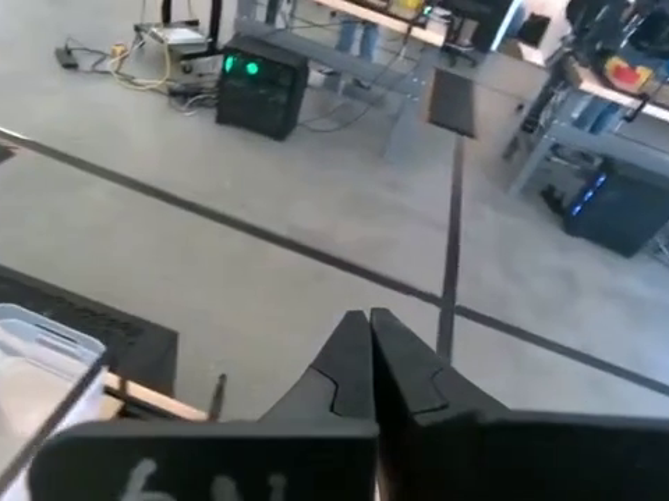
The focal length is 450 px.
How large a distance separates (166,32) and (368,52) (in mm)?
1562

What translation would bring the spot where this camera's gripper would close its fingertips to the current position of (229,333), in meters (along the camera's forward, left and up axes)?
(1.593, 0.409, -0.297)

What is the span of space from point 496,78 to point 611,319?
362.1 centimetres

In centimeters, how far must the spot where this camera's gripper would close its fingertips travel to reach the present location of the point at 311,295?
186.9

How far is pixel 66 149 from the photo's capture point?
2.23 m

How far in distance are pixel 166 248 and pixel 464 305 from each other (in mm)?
1419

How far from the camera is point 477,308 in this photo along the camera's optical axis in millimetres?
2220

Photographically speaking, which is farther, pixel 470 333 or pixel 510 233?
pixel 510 233

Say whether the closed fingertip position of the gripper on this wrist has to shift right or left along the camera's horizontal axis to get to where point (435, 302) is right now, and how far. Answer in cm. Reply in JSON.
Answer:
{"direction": "right", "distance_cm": 47.3}

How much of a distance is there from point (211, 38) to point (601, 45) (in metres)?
2.69

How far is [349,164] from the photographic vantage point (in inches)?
113.89

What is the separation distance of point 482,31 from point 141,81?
12.855 ft

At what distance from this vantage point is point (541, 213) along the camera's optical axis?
3146 mm

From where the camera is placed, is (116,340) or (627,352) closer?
(116,340)

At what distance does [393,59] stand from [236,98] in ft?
3.40

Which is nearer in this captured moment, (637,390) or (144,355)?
(144,355)

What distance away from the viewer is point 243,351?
5.454 feet

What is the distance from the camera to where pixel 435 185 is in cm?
300.7

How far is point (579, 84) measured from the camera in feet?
8.55

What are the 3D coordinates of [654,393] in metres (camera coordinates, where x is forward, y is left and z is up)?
(2.142, -1.495, -0.669)

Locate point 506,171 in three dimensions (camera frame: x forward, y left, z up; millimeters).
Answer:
(3474, -1307, 600)

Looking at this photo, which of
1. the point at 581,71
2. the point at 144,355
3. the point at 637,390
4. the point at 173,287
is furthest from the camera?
the point at 581,71

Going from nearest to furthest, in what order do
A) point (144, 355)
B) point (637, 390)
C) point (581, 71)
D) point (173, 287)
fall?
point (144, 355) → point (173, 287) → point (637, 390) → point (581, 71)

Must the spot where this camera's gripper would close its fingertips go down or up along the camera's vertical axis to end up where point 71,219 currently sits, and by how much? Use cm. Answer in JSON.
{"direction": "up", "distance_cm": 15.5}

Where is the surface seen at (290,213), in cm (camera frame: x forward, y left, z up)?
(236.2, 23.2, 19.4)

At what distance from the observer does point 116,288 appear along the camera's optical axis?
1703 mm

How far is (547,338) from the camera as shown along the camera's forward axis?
2208 millimetres
